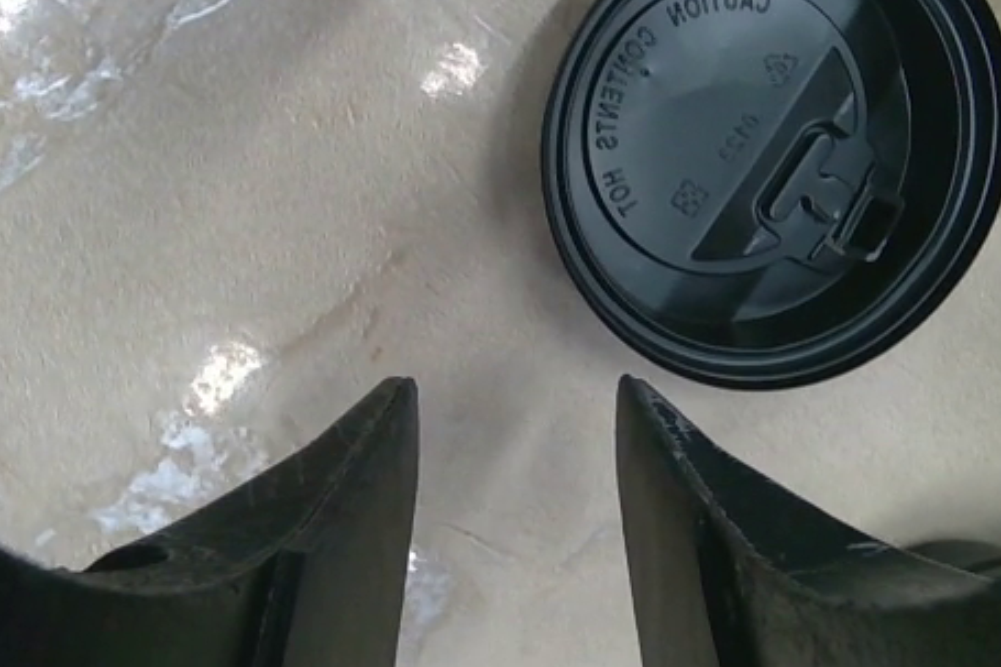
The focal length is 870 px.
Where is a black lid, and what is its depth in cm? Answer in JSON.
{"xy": [782, 108], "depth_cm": 17.1}
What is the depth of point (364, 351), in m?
0.175
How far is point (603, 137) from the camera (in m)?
0.167
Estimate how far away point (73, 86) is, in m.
0.151
